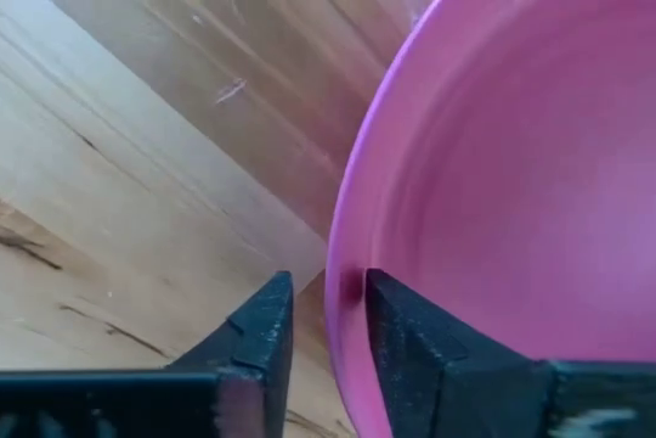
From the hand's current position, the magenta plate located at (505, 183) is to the right.
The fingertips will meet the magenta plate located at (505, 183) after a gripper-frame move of 0.049 m to the right, 0.026 m up and 0.012 m forward.
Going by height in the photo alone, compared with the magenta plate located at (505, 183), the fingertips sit lower.
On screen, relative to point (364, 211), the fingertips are lower.
